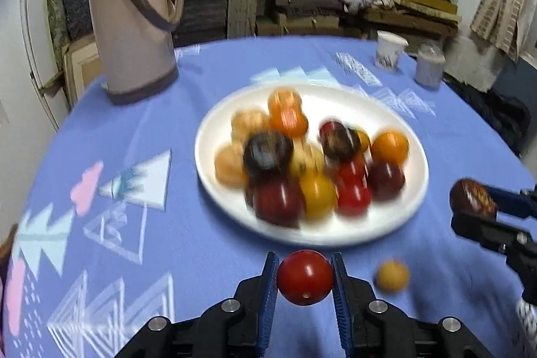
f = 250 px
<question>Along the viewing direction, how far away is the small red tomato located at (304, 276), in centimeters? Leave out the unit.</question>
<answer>10.3</answer>
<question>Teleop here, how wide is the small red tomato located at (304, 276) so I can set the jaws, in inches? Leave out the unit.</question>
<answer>1.0</answer>
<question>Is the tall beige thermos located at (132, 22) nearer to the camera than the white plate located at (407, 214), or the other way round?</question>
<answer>white plate</answer>
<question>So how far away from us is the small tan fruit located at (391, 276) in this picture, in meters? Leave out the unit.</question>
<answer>0.181</answer>
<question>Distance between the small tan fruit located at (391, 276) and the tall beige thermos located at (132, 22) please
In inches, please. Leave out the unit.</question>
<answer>19.4</answer>
